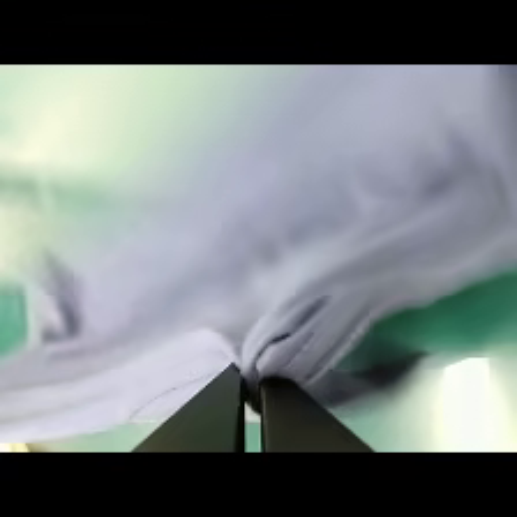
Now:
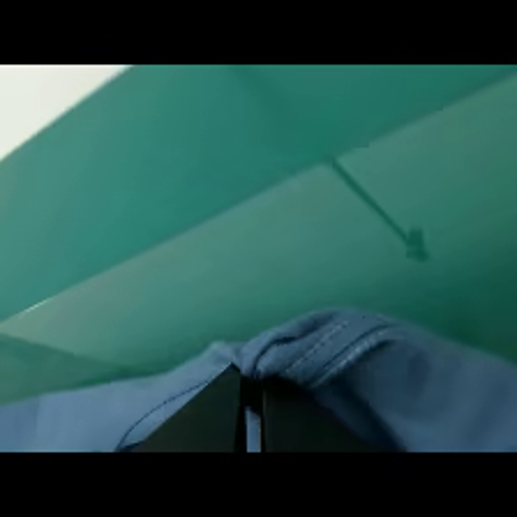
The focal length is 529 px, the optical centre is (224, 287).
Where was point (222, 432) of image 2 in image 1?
on the gripper
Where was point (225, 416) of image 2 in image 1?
on the gripper
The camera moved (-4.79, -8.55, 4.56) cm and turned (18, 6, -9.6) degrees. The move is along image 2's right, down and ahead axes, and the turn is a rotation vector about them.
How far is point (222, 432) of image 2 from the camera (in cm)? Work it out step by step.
Match in image 1: it moves with the camera, so can't triangulate
Depth ≈ 13.7 cm
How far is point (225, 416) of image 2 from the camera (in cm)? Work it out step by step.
Match in image 1: it moves with the camera, so can't triangulate
Depth ≈ 14.6 cm
